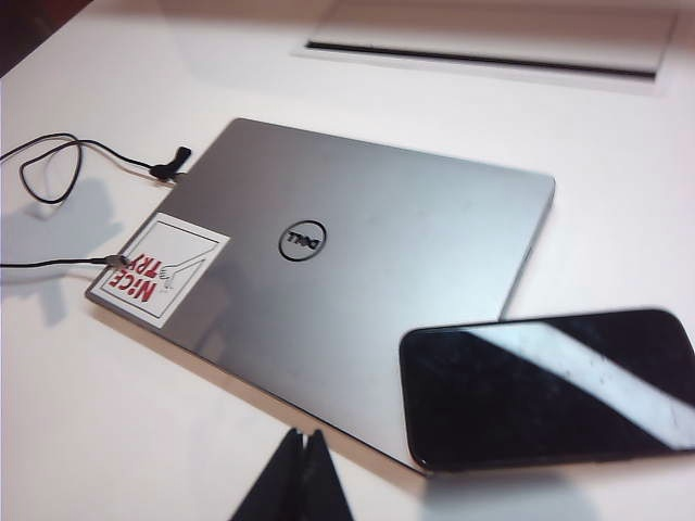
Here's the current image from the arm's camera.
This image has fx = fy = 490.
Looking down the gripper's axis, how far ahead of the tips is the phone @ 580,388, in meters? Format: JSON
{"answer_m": 0.136}

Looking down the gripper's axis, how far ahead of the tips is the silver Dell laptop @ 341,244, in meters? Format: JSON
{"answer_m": 0.265}

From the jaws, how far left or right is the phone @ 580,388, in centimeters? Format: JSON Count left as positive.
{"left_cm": -13.1}

